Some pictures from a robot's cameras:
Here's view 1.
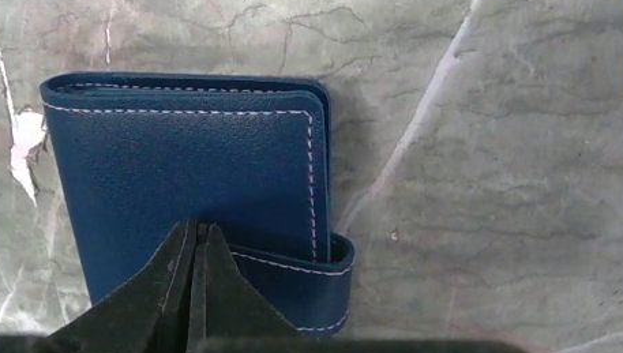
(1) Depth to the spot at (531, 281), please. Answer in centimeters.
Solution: 15.5cm
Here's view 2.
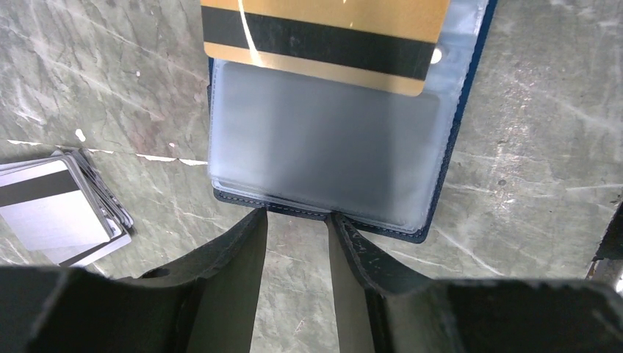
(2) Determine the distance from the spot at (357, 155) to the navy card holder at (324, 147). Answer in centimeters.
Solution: 1.4cm
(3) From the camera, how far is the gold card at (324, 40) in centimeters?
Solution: 10.8cm
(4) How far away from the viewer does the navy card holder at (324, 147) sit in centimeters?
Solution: 12.8cm
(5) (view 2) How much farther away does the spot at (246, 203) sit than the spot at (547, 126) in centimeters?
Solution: 3.8cm
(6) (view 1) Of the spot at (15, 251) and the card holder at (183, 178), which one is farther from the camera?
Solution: The spot at (15, 251)
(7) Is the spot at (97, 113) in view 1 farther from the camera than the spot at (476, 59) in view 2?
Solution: Yep
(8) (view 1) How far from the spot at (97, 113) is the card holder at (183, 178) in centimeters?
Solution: 2.5cm
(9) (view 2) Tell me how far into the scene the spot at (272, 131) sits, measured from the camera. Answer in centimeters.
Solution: 13.0cm
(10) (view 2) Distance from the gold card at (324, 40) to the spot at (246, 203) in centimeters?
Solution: 8.1cm
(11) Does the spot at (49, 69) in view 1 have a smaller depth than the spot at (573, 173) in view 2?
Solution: Nope
